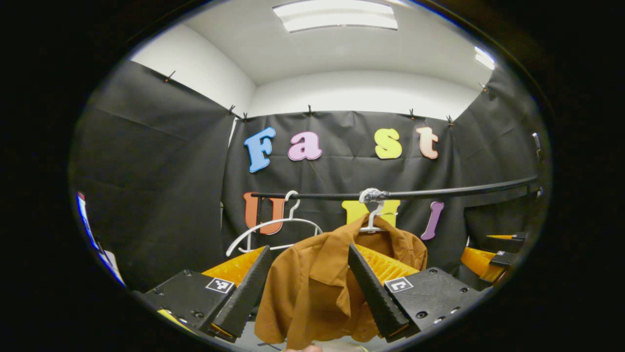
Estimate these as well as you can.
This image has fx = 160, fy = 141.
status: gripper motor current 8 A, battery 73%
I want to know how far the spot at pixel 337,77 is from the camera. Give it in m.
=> 1.725 meters from the camera.
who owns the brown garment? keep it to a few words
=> can't tell from the photo
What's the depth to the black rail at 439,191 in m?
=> That's 0.208 meters.
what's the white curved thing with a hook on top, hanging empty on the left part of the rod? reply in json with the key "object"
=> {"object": "clothes hanger"}
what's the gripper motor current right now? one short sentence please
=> the gripper motor current is 8 A.
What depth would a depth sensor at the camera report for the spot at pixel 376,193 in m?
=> It's 0.273 meters away.
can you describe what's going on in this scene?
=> a gripper with black and orange jaws is in front of a brown garment hanging from a dark rod. behind it, colorful letters are stuck on black fabric covering the walls. the upper walls and ceiling are white, with bright lights overhead.
